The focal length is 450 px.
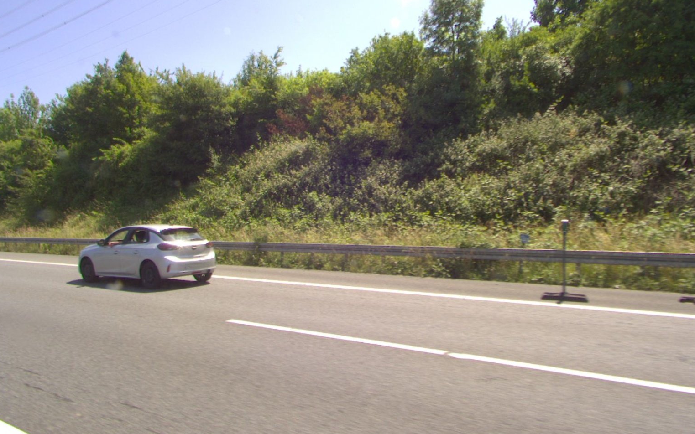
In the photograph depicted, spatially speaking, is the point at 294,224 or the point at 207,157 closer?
the point at 294,224

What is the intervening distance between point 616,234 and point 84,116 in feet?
118

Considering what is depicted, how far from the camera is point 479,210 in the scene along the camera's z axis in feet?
52.2

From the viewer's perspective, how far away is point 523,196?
50.8 ft

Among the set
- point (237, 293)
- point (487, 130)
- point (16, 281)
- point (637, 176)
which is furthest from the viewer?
point (487, 130)

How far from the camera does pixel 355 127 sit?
834 inches

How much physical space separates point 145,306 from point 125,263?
322 cm

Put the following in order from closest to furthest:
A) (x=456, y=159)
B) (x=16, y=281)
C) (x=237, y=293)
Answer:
(x=237, y=293), (x=16, y=281), (x=456, y=159)

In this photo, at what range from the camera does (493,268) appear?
39.2 feet

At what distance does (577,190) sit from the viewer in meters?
15.3

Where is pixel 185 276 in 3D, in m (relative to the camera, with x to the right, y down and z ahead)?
(-3.63, 1.29, 9.96)

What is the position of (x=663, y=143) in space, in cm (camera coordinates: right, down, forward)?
(1023, -228, 1475)

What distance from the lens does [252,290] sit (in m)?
9.92

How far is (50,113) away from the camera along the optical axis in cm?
4218

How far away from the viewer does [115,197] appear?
30.9 metres

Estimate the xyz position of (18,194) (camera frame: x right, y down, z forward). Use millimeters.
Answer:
(-27888, -1818, 37473)

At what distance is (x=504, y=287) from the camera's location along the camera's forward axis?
1054 cm

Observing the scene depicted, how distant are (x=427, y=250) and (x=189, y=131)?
20667 mm

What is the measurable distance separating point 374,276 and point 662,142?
34.3 feet

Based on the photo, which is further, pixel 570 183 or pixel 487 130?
pixel 487 130

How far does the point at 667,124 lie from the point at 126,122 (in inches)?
1322

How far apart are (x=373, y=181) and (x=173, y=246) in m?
10.4

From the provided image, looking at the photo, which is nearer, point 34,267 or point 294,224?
point 34,267
